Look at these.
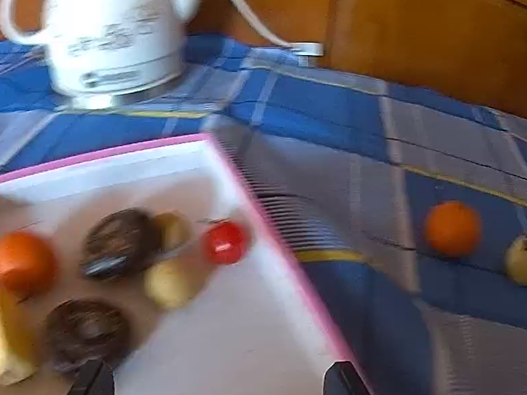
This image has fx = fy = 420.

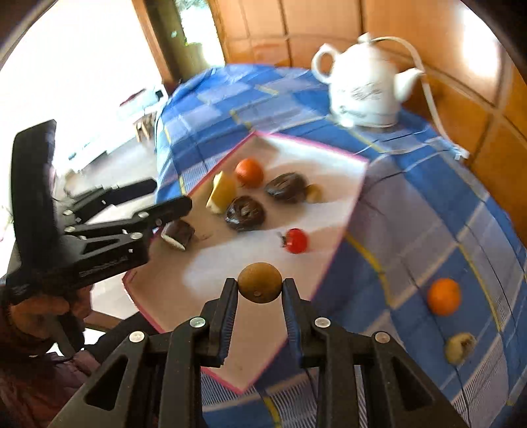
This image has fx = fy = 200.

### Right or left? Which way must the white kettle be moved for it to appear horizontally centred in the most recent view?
left

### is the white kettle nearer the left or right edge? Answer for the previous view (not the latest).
left

